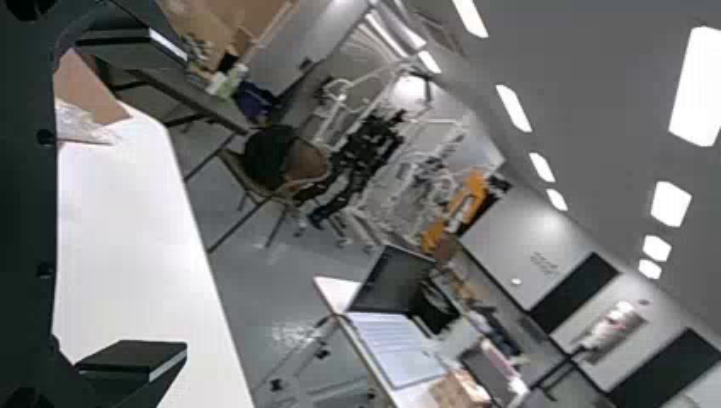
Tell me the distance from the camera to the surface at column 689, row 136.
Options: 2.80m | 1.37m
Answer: 2.80m
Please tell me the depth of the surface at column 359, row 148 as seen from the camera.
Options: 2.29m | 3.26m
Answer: 3.26m
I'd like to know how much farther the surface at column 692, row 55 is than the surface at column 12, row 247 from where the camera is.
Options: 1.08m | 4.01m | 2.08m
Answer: 2.08m
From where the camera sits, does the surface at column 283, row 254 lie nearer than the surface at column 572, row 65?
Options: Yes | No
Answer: Yes
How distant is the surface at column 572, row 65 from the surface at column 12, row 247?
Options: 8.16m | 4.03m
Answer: 4.03m
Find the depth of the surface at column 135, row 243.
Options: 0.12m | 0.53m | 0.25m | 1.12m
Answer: 0.53m
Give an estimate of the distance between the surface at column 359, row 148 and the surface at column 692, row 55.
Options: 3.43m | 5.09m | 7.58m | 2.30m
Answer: 2.30m
